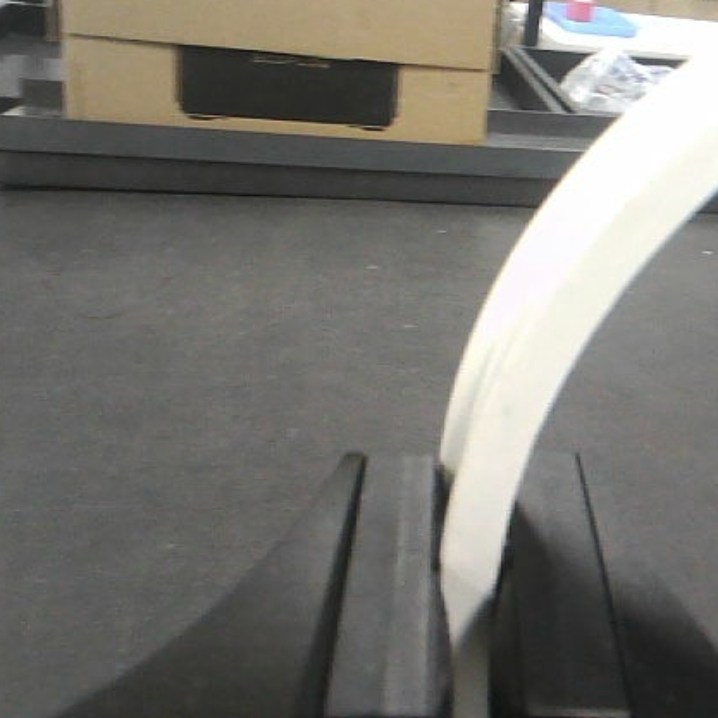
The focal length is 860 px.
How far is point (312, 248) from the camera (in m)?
0.872
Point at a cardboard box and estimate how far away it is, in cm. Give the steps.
Location: (200, 21)
Edges: (61, 10), (493, 47)
Span in pixels = √((493 - 61)² + (47 - 10)²) = 434 px
Actual span ≈ 47.0 cm
Depth = focal length × actual span / span in pixels = 860 × 47.0 / 434 = 93.1 cm
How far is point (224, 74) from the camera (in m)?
0.966
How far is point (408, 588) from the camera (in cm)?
8.4
